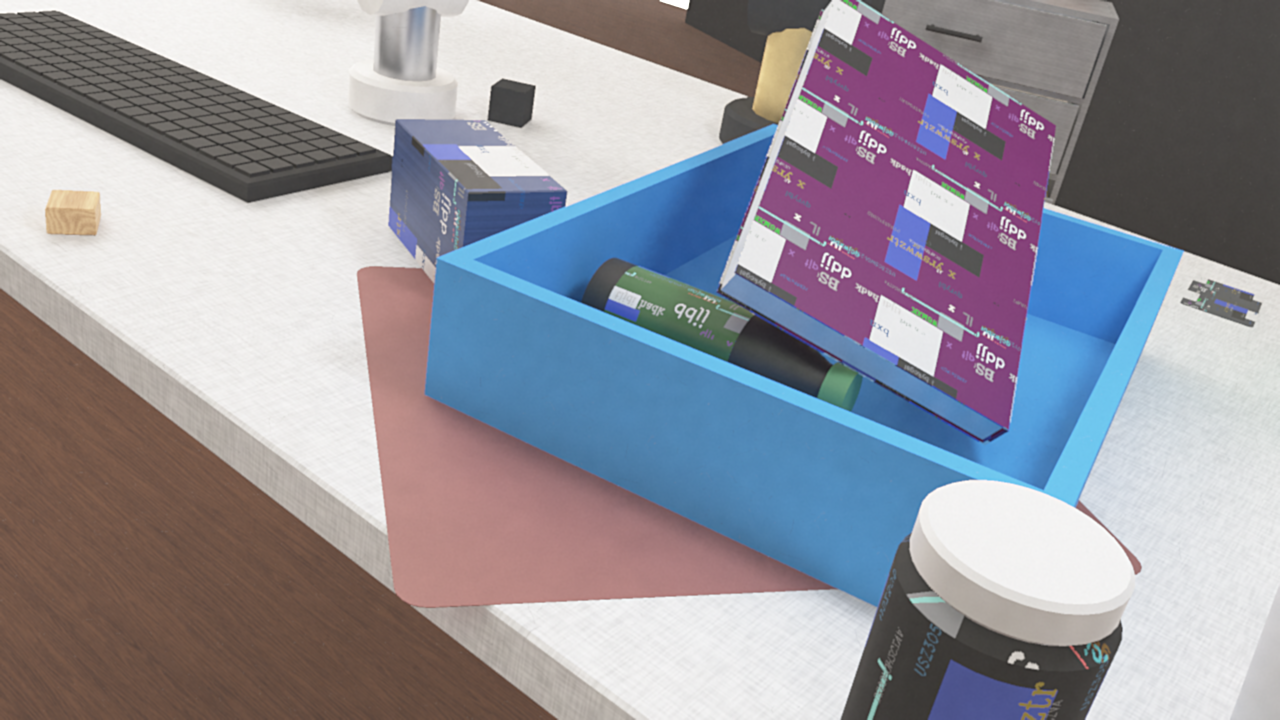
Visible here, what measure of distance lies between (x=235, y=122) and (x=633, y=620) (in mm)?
563

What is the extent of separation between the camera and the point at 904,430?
617 mm

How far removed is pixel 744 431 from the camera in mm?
485

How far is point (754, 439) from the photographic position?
0.483m

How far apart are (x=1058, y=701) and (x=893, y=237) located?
32.7cm

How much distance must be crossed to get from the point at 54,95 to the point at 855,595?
705mm

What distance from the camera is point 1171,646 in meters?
0.491

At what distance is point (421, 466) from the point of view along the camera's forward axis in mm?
517

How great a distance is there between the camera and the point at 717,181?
77.4 cm

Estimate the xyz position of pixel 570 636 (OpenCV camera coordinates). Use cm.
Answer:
(-2.6, 10.5, 43.4)

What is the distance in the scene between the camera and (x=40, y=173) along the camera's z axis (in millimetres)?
739

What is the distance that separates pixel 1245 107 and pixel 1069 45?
48.95 inches

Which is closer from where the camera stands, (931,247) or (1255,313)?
(931,247)

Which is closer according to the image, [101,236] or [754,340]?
[754,340]

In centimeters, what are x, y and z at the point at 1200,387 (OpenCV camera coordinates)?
(36.7, 1.8, 74.5)

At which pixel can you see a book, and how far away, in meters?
(899,220), 0.615 meters

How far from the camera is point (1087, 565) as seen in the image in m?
0.329

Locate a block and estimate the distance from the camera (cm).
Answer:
[511,103], 99.4 cm

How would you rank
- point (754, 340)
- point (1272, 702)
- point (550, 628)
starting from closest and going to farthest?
1. point (1272, 702)
2. point (550, 628)
3. point (754, 340)
